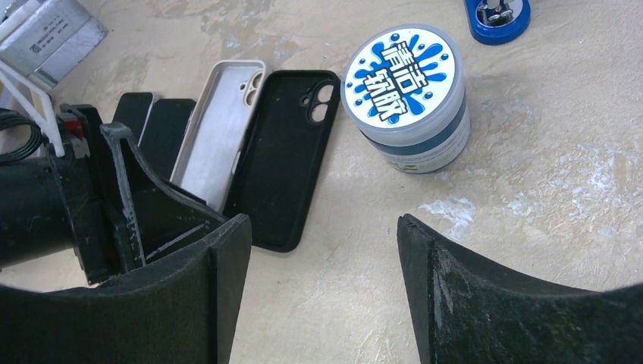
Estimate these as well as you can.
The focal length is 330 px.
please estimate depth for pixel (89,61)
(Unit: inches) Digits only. 19.1
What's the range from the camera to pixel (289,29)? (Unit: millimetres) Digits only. 315
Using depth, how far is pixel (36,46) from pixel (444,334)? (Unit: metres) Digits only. 0.208
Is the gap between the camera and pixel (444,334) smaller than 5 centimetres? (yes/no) No
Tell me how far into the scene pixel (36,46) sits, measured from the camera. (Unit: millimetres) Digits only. 152
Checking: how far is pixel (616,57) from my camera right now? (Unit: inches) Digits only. 7.4
